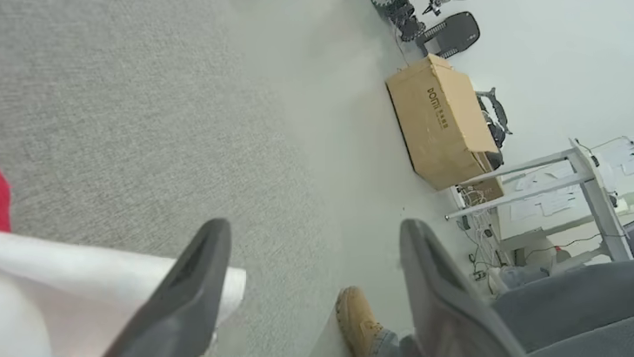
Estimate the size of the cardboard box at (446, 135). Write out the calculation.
Actual size: about 67.1 cm
Edges: (418, 61), (464, 180)
Size in the image = sqrt((464 - 418)^2 + (180 - 61)^2) = 128 px
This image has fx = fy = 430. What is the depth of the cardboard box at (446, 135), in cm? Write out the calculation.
Depth = focal length * actual size / size in the image = 430 * 67.1 / 128 = 225.4 cm
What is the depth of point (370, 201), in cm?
162.8
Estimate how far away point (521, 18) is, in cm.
323.0
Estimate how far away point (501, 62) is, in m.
3.368
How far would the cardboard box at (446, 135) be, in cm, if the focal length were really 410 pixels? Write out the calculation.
Depth = focal length * actual size / size in the image = 410 * 67.1 / 128 = 214.9 cm
